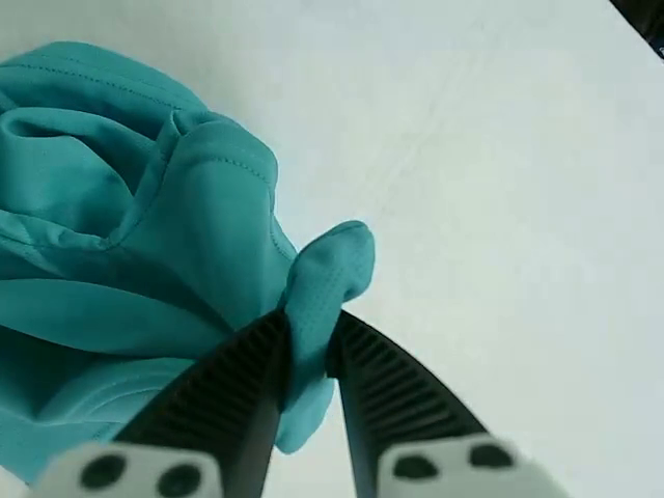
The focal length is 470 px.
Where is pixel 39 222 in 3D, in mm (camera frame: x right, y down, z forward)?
(-117, -10, 182)

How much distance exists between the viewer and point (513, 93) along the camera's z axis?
0.29m

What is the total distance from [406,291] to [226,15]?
0.18m

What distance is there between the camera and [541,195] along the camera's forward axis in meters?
0.30

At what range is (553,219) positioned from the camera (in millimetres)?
305

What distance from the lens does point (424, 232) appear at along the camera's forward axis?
278mm

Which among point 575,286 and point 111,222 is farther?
point 575,286

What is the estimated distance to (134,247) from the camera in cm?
18.7

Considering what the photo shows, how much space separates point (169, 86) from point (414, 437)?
180mm

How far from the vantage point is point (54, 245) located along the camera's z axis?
0.602 ft

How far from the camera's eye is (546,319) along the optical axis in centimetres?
31.1

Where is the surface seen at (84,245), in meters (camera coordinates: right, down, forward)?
(-0.102, -0.002, 0.186)

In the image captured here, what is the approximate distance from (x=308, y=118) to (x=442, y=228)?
0.10m

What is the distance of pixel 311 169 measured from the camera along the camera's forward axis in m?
0.25

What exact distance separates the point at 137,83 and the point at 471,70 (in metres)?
0.18

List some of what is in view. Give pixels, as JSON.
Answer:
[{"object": "crumpled teal shirt", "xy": [155, 209]}]

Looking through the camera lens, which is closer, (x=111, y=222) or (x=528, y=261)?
(x=111, y=222)

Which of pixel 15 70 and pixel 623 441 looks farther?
pixel 623 441
